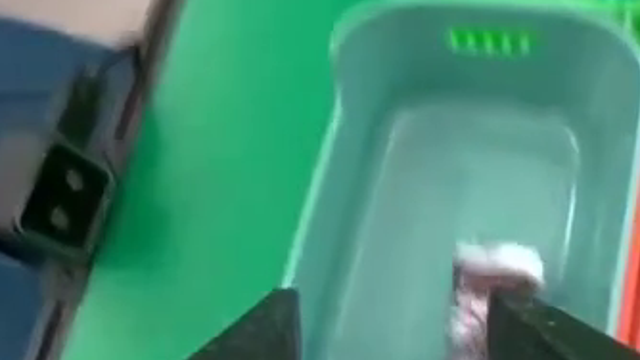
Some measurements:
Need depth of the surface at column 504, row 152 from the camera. 247 millimeters
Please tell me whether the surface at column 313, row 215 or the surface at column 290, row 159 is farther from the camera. the surface at column 290, row 159
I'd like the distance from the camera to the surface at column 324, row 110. 282 millimeters
